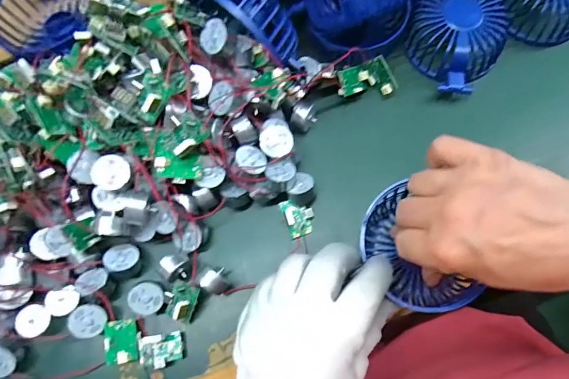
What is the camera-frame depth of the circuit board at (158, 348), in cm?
27.5
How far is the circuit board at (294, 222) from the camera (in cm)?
29.8
